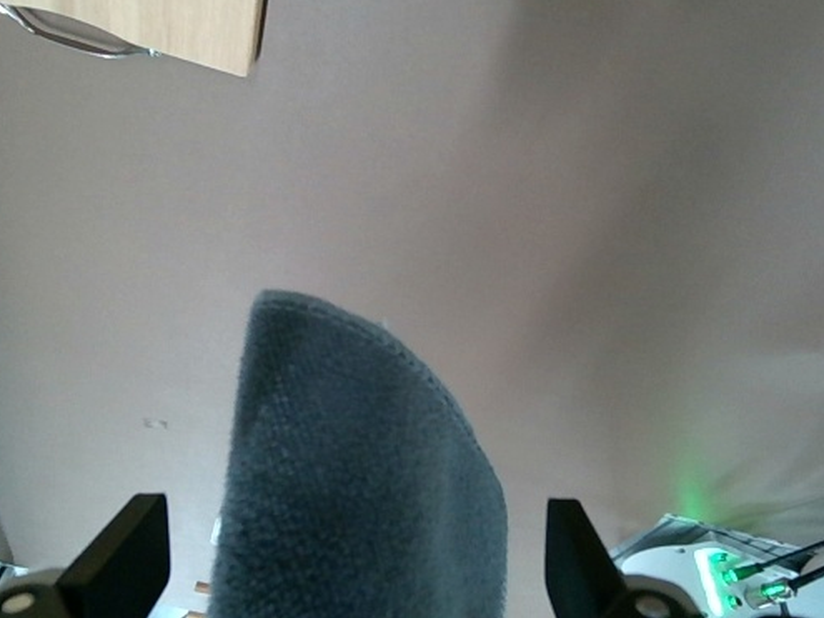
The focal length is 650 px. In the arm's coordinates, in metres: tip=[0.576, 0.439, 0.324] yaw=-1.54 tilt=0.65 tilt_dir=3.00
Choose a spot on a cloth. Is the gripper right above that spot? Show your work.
Cloth: at (362, 555)
Spot straight below the gripper: (448, 15)
Error right in the image ≈ 0.005 m (measured parallel to the ground, though from here the point appears left of the landing spot)
Error up in the image ≈ 0.023 m (measured parallel to the ground, though from here the point appears below the landing spot)
Image right, in the arm's axes = (cos(yaw), sin(yaw)) = (cos(-1.54), sin(-1.54)) = (0.031, -1.000)
Image up, in the arm's axes = (-sin(yaw), cos(yaw)) = (1.000, 0.031)
Move = error right × image right + error up × image up = 0.005 × (0.031, -1.000) + 0.023 × (1.000, 0.031) = (0.023, -0.004) m
Target = tip + move = (0.576, 0.439) + (0.023, -0.004) = (0.599, 0.435) m
Distance to move = √(0.023² + (-0.004)²) = 0.023 m
Lined up (within 0.02 m)? 0.023 ≥ 0.02, so no
